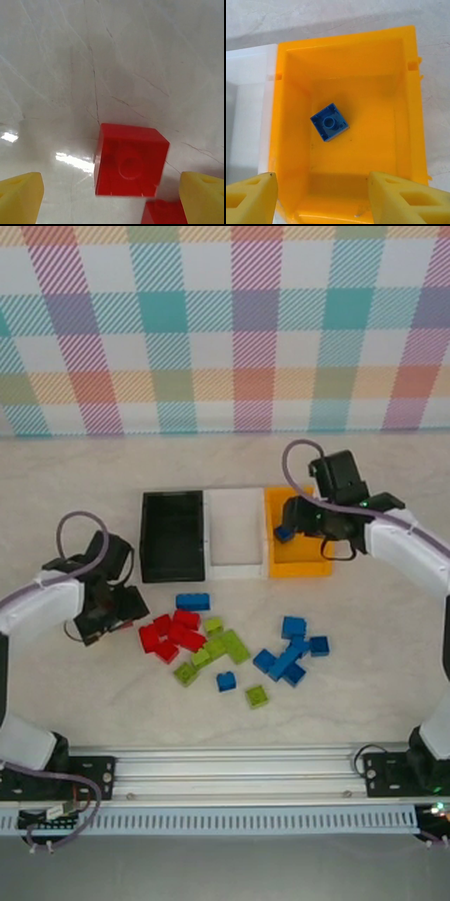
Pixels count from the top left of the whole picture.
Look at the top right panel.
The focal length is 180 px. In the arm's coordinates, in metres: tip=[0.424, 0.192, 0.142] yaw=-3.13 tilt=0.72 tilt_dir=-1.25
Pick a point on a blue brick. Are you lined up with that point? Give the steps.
Blue brick: at (329, 122)
Where the gripper would land if lowered vertically: (350, 166)
Offset right in the image: about -0.018 m
Offset up in the image: about 0.049 m
Image right, in the arm's axes = (cos(yaw), sin(yaw)) = (cos(-3.13), sin(-3.13)) = (-1.000, -0.012)
Image up, in the arm's axes = (-sin(yaw), cos(yaw)) = (0.012, -1.000)
Move = offset right * image right + offset up * image up = -0.018 * (-1.000, -0.012) + 0.049 * (0.012, -1.000) = (0.019, -0.049) m
Target = tip + move = (0.424, 0.192) + (0.019, -0.049) = (0.443, 0.143) m
Length of the move = sqrt(0.019^2 + (-0.049)^2) = 0.053 m
Lined up (within 0.02 m)? 0.053 >= 0.02, so no
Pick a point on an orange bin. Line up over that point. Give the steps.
Orange bin: at (414, 93)
Where the gripper would land if lowered vertically: (350, 166)
Offset right in the image: about 0.059 m
Offset up in the image: about 0.057 m
Image right, in the arm's axes = (cos(yaw), sin(yaw)) = (cos(-3.13), sin(-3.13)) = (-1.000, -0.012)
Image up, in the arm's axes = (-sin(yaw), cos(yaw)) = (0.012, -1.000)
Move = offset right * image right + offset up * image up = 0.059 * (-1.000, -0.012) + 0.057 * (0.012, -1.000) = (-0.058, -0.058) m
Target = tip + move = (0.424, 0.192) + (-0.058, -0.058) = (0.366, 0.134) m
Length of the move = sqrt((-0.058)^2 + (-0.058)^2) = 0.082 m
Lined up to begin with (within 0.02 m)? 0.082 >= 0.02, so no
